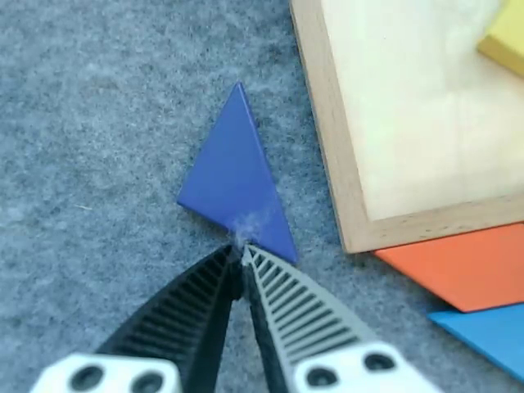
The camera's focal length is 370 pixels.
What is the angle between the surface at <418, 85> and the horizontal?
1 deg
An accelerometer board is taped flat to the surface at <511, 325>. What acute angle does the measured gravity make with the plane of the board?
87 deg
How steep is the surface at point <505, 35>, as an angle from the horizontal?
5 deg
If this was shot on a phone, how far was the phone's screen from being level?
6 deg
